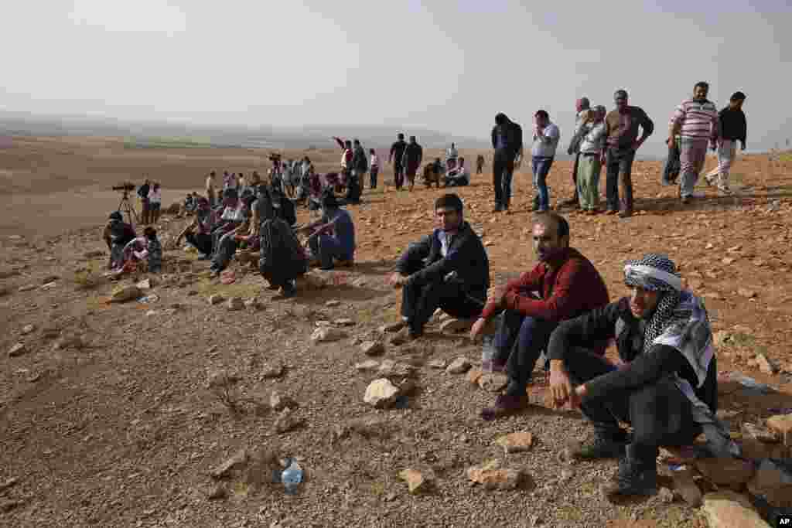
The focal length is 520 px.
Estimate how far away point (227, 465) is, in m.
3.314
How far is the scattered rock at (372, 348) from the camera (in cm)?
477.3
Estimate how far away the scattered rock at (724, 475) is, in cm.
256.8
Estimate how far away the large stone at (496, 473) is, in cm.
294.1
